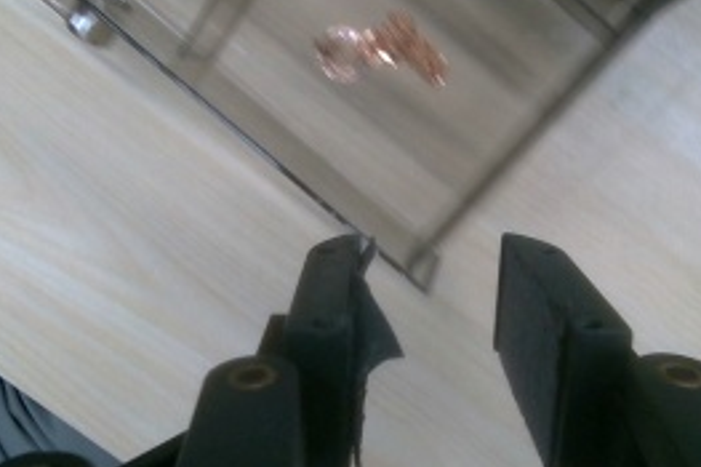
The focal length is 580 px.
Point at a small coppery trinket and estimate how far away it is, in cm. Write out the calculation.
Location: (385, 46)
Edge pixels: (315, 43), (435, 50)
Apparent size = sqrt((435 - 315)^2 + (50 - 43)^2) = 120 px
True size ≈ 3.6 cm
Distance = focal length * true size / apparent size = 580 * 3.6 / 120 = 17.4 cm
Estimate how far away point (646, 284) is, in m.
0.182
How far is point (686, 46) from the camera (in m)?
0.168
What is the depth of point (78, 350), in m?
0.196
